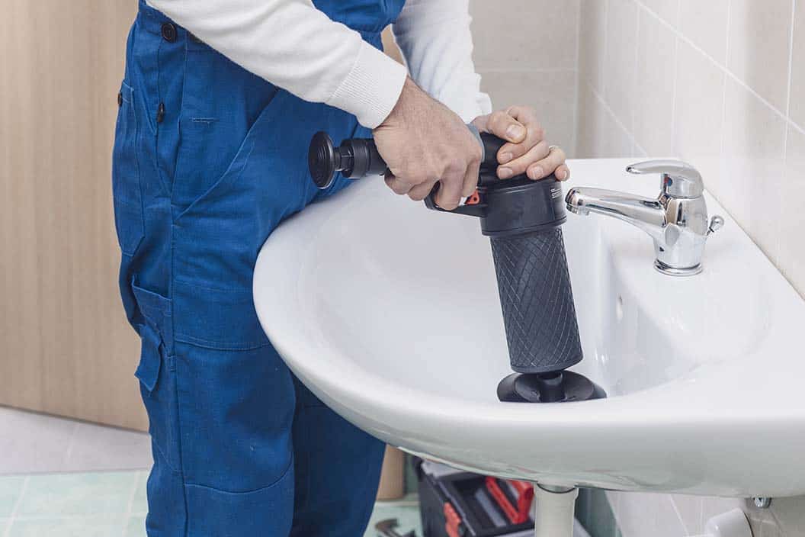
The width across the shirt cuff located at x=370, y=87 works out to 0.2ft.
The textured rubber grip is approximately 0.2ft in width.
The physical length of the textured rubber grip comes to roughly 0.5ft.
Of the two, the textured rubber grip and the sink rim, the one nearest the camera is the sink rim.
